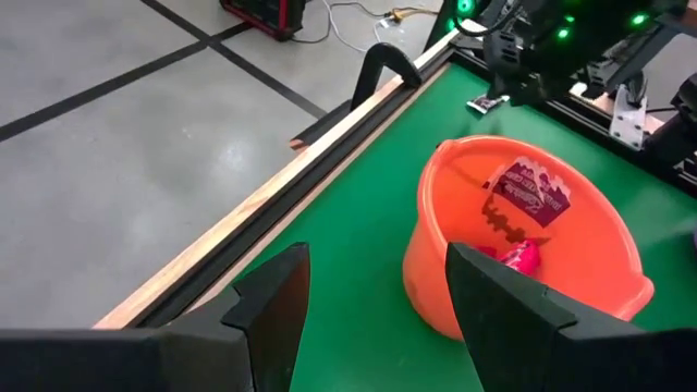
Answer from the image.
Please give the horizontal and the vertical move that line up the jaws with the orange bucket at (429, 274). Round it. Right 5 centimeters, down 8 centimeters
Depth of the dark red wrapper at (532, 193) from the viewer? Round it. 32 centimeters
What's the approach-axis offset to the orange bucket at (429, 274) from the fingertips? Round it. 12 centimeters
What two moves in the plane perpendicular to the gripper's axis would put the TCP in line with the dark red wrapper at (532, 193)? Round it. Right 15 centimeters, down 5 centimeters
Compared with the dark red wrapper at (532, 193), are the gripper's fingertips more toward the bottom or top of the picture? Bottom
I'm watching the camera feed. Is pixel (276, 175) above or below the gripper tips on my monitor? Above
